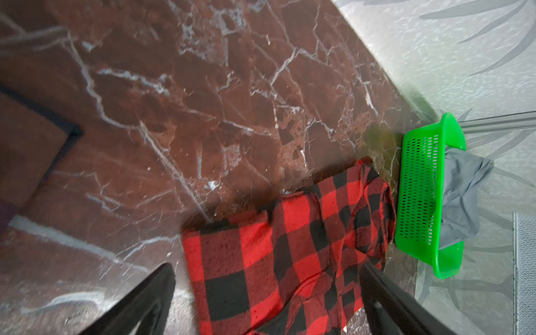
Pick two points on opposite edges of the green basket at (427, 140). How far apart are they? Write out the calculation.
Actual size ~ 31.5 cm
Edge pixels: (428, 263), (431, 124)
Size in the image = sqrt((431 - 428)**2 + (263 - 124)**2) = 139 px
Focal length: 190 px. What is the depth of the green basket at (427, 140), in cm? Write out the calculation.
Distance = focal length * actual size / size in the image = 190 * 31.5 / 139 = 43.1 cm
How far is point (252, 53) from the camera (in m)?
0.250
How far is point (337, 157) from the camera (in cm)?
36.3
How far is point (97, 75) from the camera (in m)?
0.161
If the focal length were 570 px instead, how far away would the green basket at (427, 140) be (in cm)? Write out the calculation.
Distance = focal length * actual size / size in the image = 570 * 31.5 / 139 = 129.2 cm
